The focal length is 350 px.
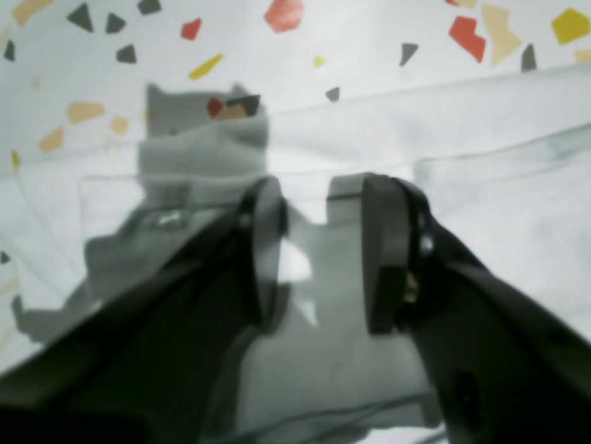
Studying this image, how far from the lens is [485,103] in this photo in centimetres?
9.9

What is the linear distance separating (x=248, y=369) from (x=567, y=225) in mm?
110

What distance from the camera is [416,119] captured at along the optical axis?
0.103 m

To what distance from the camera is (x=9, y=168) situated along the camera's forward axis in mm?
131

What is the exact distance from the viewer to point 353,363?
0.357 ft

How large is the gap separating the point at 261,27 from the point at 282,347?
0.103 m

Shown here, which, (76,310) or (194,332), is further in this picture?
(76,310)

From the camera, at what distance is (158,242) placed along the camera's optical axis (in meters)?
0.116

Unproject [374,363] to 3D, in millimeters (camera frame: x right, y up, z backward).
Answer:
(25, -45, -107)

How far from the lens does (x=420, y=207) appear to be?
81 millimetres

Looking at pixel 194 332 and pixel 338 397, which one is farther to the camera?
pixel 338 397

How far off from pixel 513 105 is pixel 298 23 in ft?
0.232

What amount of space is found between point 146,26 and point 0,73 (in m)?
0.056

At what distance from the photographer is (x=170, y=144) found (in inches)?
4.69

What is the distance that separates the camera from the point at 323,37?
0.108 m

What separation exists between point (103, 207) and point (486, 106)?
0.127 meters

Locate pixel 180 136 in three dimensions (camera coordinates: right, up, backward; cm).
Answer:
(-3.7, 2.8, -11.9)

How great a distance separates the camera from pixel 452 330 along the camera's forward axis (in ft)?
0.242

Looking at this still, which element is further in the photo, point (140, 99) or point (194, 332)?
point (140, 99)

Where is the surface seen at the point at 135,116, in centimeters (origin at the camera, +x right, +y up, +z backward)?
(-5.2, 3.5, -12.2)

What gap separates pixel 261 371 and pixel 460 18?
0.127m
